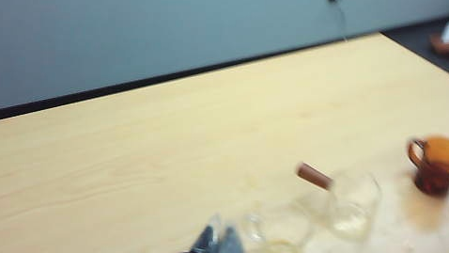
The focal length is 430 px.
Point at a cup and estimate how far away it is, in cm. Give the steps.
Pixel: (437, 156)
Edges: (437, 136), (437, 194)
Size in the image = 194 - 136 = 58 px
Actual size ~ 7.6 cm
Distance = focal length * actual size / size in the image = 430 * 7.6 / 58 = 56.3 cm
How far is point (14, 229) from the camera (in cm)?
50.0
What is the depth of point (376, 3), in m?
2.642
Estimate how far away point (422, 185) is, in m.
0.576
